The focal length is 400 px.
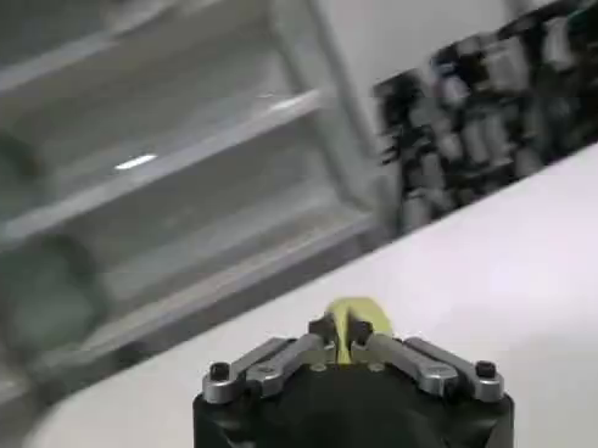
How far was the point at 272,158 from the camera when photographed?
1.432 m

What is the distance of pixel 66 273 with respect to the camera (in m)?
1.262

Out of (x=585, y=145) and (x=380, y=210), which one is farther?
(x=585, y=145)

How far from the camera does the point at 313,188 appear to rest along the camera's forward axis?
1.466 metres

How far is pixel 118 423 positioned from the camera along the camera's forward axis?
0.512m

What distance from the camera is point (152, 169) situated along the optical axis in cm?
103.8

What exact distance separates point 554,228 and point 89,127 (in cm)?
137.0

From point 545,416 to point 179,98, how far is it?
138.4cm

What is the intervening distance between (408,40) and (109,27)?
1170 millimetres

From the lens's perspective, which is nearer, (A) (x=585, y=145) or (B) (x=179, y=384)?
(B) (x=179, y=384)

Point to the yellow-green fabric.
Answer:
(370,311)

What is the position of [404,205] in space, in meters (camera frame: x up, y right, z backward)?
(0.069, 0.390, -1.464)

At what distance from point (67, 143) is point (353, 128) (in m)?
0.963

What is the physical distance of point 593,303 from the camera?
0.344 metres

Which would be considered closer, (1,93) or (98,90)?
(1,93)

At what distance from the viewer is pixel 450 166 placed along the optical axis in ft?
3.763

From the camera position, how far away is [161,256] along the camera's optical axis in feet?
4.675

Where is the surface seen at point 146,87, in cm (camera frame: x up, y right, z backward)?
(45.8, -50.7, -136.6)
